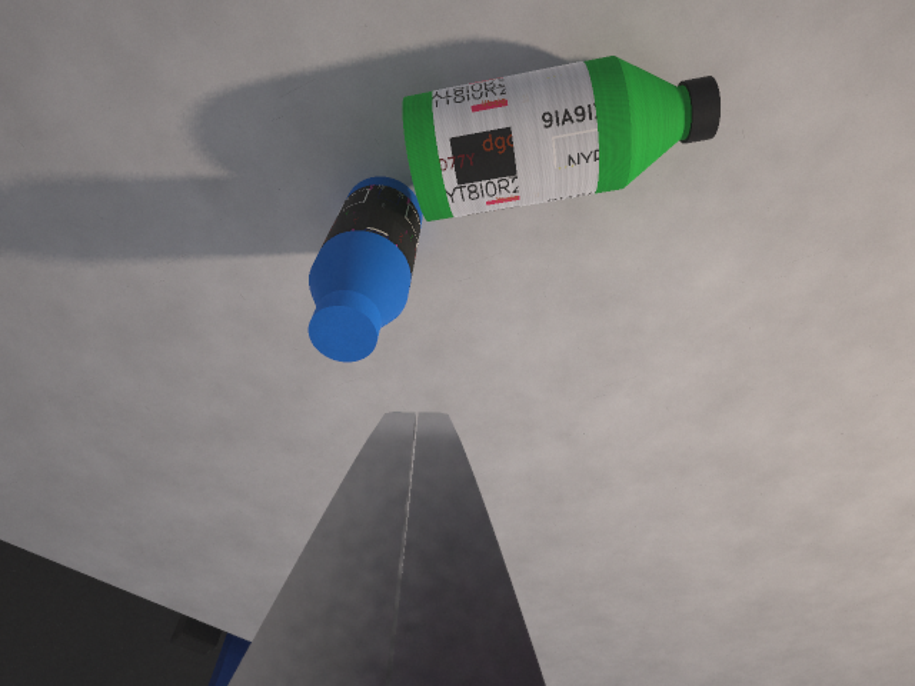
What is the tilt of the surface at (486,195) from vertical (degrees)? 62
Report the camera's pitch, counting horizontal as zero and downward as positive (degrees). 54
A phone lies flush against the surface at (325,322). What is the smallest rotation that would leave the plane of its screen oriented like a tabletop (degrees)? 0
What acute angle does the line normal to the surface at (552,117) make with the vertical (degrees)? 31
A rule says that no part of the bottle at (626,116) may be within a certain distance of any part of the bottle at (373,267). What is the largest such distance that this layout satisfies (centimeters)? 1.0
